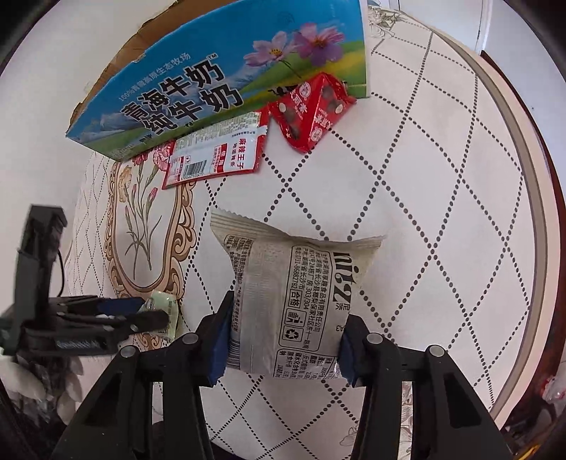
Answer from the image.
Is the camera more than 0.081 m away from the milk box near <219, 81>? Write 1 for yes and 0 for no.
1
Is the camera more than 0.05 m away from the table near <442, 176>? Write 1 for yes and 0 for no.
1
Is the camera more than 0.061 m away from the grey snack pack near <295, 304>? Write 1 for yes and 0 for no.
1
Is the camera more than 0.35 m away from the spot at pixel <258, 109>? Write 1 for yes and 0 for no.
0
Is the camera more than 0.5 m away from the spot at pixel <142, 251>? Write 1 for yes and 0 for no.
0
